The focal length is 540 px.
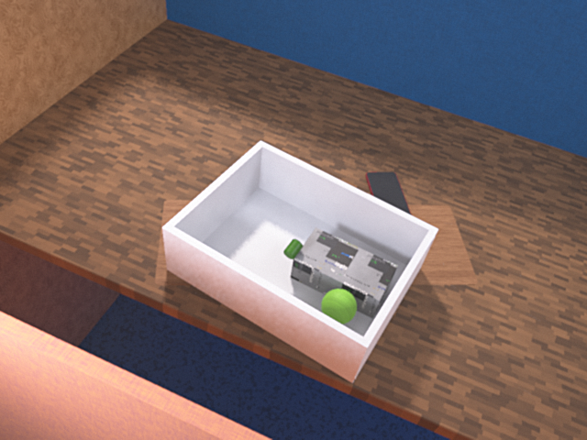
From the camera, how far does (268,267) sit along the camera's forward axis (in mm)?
1045

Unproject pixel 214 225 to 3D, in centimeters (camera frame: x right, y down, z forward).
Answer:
(-15.8, 1.0, 107.9)

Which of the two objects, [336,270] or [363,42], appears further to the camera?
[363,42]

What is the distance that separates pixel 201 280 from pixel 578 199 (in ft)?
3.008

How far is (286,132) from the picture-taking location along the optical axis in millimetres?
1335

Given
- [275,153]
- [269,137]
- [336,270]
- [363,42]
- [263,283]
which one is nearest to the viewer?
[263,283]

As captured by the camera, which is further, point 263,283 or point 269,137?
point 269,137

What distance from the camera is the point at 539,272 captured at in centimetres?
111.4

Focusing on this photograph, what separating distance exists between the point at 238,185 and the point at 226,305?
0.251 meters

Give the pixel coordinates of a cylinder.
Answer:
[293, 248]

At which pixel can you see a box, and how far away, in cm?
[343, 269], 98.5 cm

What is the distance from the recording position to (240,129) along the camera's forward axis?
4.340 feet

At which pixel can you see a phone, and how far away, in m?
[387, 190], 1.221 m

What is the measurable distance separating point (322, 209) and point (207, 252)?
1.004ft

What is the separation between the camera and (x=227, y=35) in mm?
1592

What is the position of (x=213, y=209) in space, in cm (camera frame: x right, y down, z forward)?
(-15.5, -2.0, 104.2)

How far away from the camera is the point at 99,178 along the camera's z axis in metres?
1.161

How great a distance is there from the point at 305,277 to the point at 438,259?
0.295 metres

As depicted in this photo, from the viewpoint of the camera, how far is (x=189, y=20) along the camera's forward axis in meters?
1.611

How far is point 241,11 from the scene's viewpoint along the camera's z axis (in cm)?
152.0
